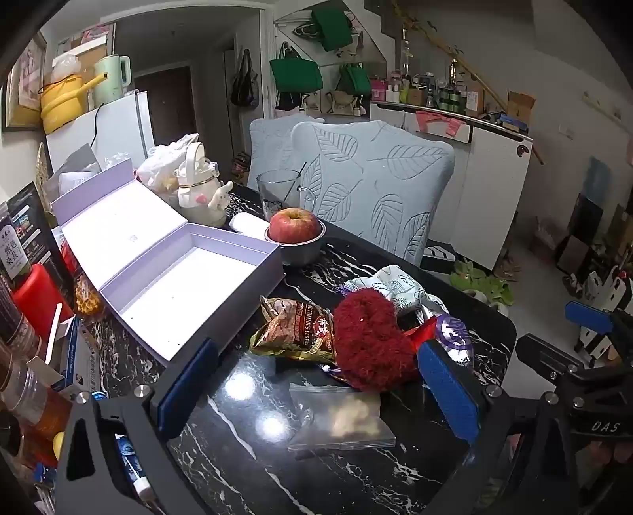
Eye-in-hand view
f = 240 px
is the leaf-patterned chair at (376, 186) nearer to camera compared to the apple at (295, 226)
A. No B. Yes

A.

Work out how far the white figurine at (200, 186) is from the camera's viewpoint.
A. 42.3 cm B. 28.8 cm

A.

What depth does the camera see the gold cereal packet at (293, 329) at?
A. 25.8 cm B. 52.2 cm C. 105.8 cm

A.

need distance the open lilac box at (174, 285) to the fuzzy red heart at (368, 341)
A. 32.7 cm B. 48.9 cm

A.

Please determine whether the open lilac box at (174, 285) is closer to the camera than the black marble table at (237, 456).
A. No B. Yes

A.

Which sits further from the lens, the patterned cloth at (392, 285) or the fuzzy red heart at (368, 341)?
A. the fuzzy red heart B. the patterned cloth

B.

